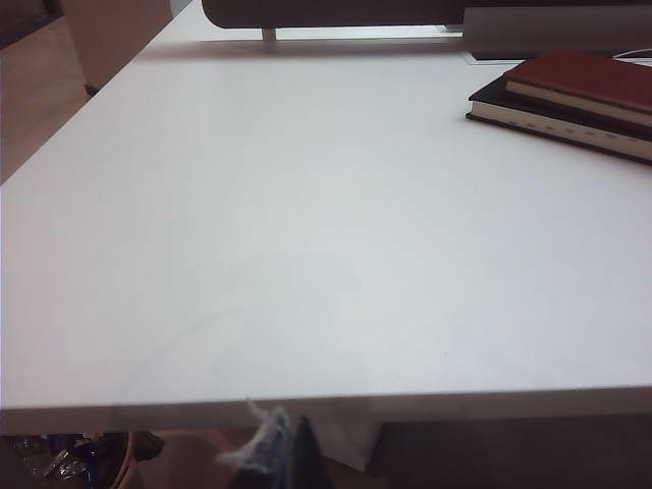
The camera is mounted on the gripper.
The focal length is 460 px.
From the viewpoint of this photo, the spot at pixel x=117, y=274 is 32.1cm away.
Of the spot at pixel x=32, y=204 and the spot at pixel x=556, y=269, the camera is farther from the spot at pixel x=32, y=204.
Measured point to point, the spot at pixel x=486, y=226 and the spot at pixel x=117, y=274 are 27.2cm apart.
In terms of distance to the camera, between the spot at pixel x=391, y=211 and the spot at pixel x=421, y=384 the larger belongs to the spot at pixel x=391, y=211.
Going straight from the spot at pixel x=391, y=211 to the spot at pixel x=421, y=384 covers 16.6cm.
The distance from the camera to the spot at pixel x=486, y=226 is 35.7cm.
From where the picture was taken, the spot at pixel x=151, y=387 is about 24.8cm away.
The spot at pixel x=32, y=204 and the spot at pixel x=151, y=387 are 24.5cm apart.
